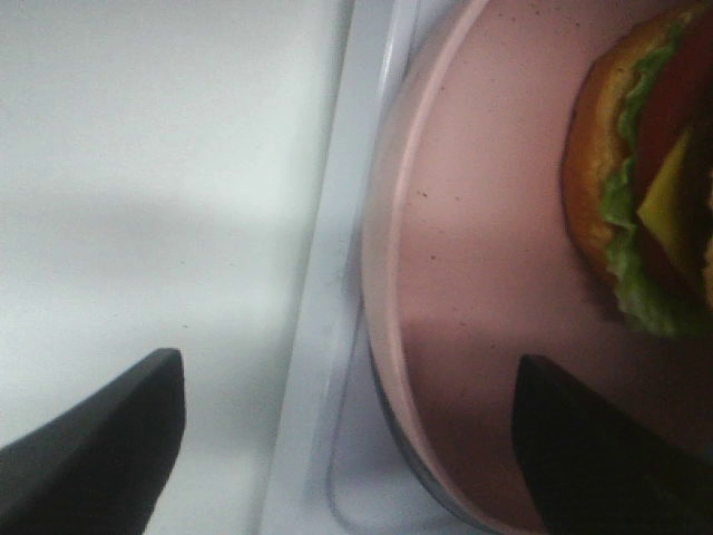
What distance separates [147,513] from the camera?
0.333ft

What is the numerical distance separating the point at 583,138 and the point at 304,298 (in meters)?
0.11

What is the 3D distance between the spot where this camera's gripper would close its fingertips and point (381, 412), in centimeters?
9.3

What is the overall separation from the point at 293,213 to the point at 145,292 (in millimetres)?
62

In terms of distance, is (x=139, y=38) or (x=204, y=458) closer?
(x=139, y=38)

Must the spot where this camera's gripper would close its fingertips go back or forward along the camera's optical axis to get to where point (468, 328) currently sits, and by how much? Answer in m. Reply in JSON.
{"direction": "forward", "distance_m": 0.068}

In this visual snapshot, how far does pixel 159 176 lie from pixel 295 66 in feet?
0.21

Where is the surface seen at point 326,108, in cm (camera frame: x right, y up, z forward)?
(-1.2, 5.4, 21.6)

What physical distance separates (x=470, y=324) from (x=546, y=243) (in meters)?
0.04

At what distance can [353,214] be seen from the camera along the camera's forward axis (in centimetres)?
17.8

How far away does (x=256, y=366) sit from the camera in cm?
22.8

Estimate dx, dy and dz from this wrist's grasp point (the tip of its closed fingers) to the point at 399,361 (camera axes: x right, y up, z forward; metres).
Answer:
(0.010, 0.003, 0.020)

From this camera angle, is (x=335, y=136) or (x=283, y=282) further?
(x=283, y=282)

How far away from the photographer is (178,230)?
0.20m

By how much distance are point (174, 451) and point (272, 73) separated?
0.461ft

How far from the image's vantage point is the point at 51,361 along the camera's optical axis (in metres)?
0.19

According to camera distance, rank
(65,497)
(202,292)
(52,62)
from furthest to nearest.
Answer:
(202,292), (52,62), (65,497)

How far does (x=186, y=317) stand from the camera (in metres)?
0.21

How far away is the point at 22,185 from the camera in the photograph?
17.9 cm

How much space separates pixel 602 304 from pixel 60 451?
0.19 meters

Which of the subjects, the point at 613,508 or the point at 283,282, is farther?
the point at 283,282

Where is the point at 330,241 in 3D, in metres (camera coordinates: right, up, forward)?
(-0.009, 0.002, 0.189)

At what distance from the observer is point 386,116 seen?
171mm

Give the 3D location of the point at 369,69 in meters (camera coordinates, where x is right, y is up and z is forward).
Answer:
(0.004, 0.056, 0.176)

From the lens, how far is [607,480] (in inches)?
3.38

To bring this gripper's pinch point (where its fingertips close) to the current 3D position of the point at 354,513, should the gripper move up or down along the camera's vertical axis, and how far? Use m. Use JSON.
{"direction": "down", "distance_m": 0.069}

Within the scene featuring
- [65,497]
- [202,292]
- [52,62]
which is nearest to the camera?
[65,497]
